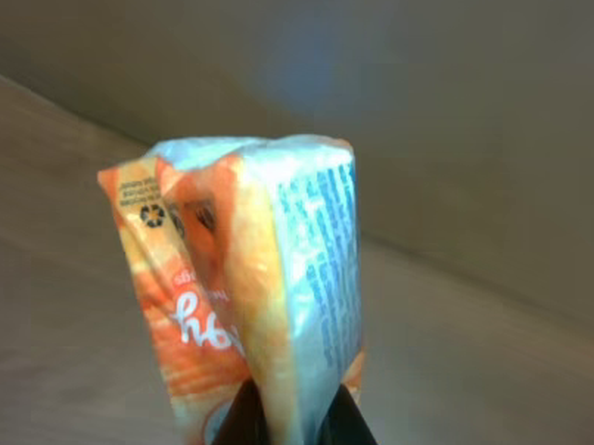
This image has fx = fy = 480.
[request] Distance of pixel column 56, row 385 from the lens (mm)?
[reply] Roughly 388 millimetres from the viewpoint.
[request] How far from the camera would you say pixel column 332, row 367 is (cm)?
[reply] Approximately 8.1 centimetres.
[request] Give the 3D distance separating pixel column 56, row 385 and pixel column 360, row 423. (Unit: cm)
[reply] Estimated: 38.8 centimetres.
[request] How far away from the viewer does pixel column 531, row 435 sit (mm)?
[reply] 423 millimetres, roughly.
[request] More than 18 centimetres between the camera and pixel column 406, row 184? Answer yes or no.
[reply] yes
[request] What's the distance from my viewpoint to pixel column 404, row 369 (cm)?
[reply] It's 43.9 centimetres away.
